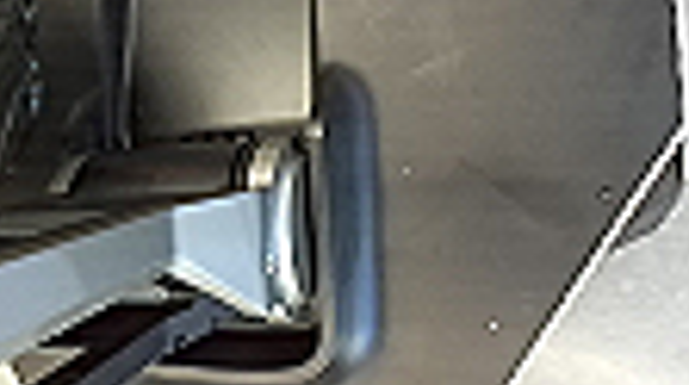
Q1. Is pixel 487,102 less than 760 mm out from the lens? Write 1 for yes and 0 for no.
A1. 1

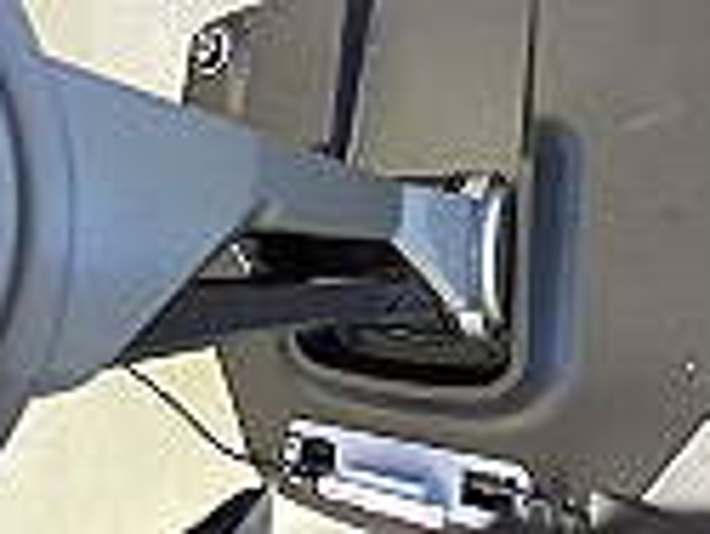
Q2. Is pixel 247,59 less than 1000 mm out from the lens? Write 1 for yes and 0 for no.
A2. 1

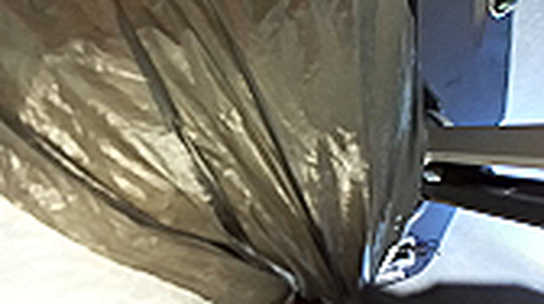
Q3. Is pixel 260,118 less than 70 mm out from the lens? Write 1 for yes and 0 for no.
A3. 0

